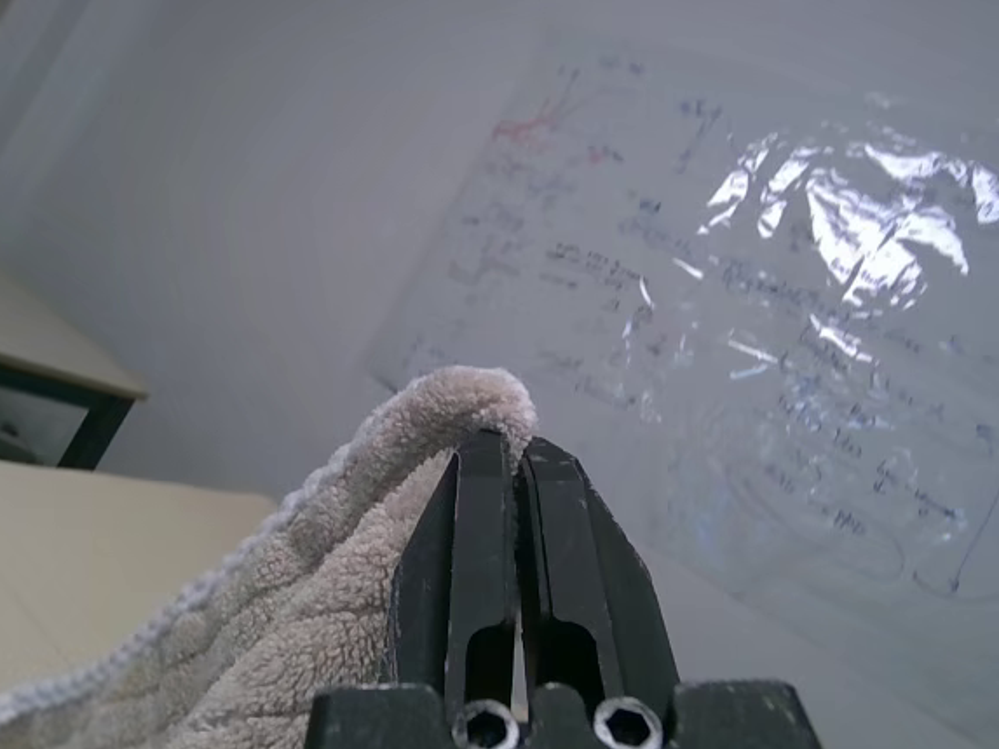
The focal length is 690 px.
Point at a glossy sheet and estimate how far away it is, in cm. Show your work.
Position in the image: (733, 270)
Edges: (677, 556), (937, 113)
Span in the image = √((937 - 677)² + (556 - 113)²) = 514 px
Physical span ≈ 89.0 cm
Distance from the camera = focal length · physical span / span in the image = 690 · 89.0 / 514 = 119.5 cm
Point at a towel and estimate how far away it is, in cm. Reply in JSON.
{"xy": [288, 631], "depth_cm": 12.6}
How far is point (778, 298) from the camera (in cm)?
120.8
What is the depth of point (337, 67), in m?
1.70
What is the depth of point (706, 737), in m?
0.06
